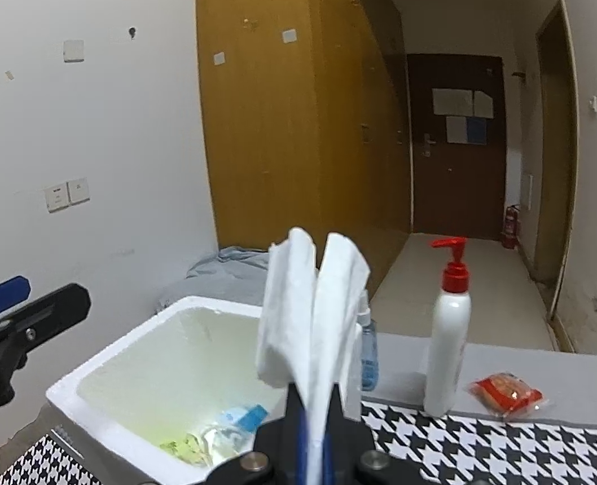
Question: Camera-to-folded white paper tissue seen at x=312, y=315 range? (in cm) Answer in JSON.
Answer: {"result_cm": 11.9}

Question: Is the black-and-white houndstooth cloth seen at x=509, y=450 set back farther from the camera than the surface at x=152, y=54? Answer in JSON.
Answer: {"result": false}

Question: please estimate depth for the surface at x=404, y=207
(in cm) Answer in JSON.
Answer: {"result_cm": 336.0}

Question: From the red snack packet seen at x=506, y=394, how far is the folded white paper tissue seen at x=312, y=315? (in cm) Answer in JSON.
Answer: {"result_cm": 33.7}

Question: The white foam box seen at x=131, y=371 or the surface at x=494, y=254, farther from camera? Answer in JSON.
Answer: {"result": "surface at x=494, y=254"}

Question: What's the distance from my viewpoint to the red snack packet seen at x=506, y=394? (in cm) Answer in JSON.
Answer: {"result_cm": 31.6}

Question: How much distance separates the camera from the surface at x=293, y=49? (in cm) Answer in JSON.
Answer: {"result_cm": 128.6}

